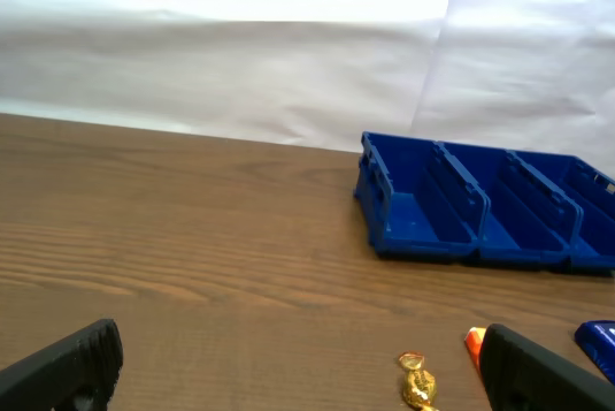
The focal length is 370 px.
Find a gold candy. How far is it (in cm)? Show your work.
Pixel: (420, 385)
Edges: (404, 387), (434, 381)
Size in the image = sqrt((434 - 404)^2 + (387 - 381)^2) = 31 px
Real size ≈ 2.2 cm
Distance from the camera = focal length * real size / size in the image = 370 * 2.2 / 31 = 26.3 cm
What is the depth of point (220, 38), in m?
0.531
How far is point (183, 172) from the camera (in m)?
0.498
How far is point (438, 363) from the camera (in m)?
0.289
